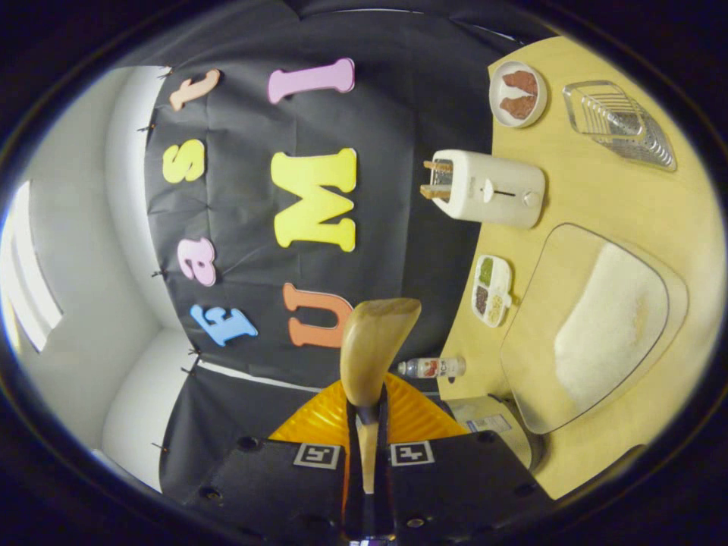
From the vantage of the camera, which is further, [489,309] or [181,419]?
[181,419]

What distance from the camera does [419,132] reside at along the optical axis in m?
0.58

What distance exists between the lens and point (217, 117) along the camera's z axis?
0.62 meters

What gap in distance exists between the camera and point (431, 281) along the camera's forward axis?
2.607ft

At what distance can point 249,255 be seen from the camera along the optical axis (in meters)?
0.87

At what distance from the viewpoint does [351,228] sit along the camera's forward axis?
30.46 inches

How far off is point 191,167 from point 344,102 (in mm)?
666

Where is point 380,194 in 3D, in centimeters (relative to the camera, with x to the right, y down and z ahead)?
(4.9, -26.7, 70.0)

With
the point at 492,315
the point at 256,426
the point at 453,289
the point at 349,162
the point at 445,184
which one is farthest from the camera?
the point at 256,426

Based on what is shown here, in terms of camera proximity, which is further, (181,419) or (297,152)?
(181,419)

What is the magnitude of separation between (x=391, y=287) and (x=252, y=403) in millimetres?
957

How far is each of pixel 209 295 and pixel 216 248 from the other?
275 mm

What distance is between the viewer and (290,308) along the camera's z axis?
36.82 inches

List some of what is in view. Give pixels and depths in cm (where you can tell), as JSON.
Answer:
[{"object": "white toaster", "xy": [488, 189], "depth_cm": 30.8}, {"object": "small bottle", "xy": [429, 368], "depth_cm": 58.4}, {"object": "spoon", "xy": [374, 349], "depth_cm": 9.4}, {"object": "metal mesh holder", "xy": [619, 122]}, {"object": "wooden table", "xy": [600, 189]}, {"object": "clear rice bowl", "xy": [603, 325]}]

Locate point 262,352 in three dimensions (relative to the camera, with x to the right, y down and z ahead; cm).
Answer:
(-48.8, 43.2, 105.3)

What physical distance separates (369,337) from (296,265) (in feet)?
2.65

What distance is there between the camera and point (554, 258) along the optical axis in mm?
311

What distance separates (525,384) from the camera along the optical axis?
0.33 m
